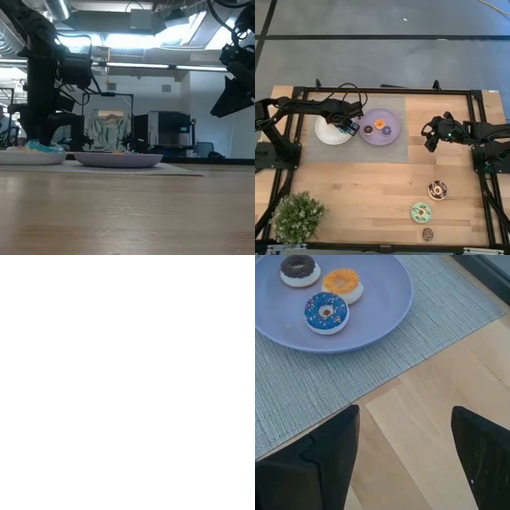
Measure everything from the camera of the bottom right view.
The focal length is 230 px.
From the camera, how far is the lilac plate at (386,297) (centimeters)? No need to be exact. approximately 29 centimeters
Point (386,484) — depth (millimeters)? approximately 196 millimeters
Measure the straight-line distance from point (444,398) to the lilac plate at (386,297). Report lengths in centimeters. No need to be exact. approximately 15 centimeters
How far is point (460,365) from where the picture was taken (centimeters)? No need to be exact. approximately 26 centimeters
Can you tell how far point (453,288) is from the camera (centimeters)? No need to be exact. approximately 32 centimeters
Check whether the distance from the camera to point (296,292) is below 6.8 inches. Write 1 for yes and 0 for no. 0
